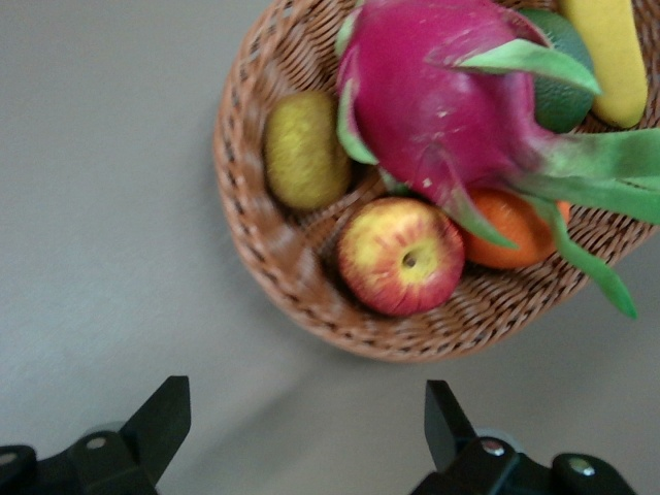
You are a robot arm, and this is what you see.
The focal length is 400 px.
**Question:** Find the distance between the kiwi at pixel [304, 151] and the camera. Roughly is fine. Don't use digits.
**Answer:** Twenty-two centimetres

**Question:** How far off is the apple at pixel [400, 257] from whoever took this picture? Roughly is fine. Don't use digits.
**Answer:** Twenty-two centimetres

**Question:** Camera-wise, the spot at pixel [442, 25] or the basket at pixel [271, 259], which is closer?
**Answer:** The spot at pixel [442, 25]

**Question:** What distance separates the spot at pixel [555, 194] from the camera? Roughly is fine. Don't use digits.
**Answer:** Twenty-one centimetres

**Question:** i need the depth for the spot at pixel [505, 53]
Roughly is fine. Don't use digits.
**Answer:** Eighteen centimetres

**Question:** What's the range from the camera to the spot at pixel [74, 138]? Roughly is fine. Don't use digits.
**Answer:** Twenty-six centimetres

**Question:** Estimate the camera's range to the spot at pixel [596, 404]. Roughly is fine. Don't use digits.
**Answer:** Thirty-three centimetres

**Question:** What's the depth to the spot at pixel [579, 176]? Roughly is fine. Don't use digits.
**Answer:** Nineteen centimetres

